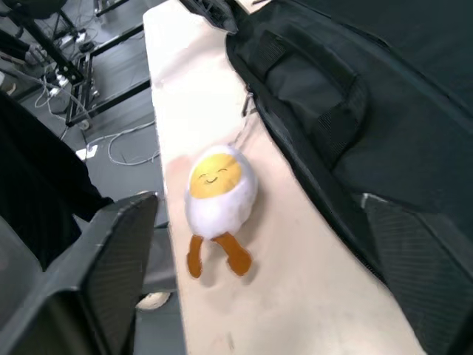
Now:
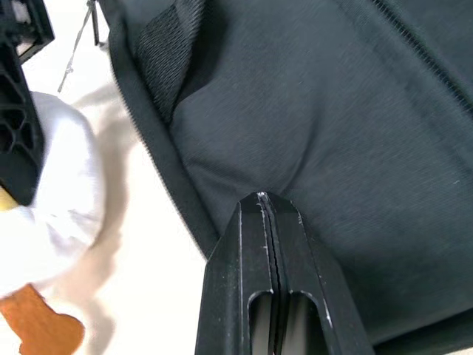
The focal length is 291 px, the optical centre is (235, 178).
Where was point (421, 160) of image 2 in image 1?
out of view
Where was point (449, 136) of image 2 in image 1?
out of view
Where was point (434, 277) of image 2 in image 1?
out of view
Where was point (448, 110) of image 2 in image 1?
out of view
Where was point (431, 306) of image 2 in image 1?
out of view
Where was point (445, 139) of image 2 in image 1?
out of view
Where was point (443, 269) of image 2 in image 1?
out of view
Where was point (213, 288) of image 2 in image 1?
on the gripper
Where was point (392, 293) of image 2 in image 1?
out of view
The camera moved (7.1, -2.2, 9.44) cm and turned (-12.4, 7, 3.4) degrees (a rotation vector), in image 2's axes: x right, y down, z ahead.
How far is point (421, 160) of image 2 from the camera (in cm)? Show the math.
In image 1: out of view, so can't triangulate
Depth ≈ 8.4 cm
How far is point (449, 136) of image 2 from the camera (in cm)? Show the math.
In image 1: out of view, so can't triangulate
Depth ≈ 8.2 cm
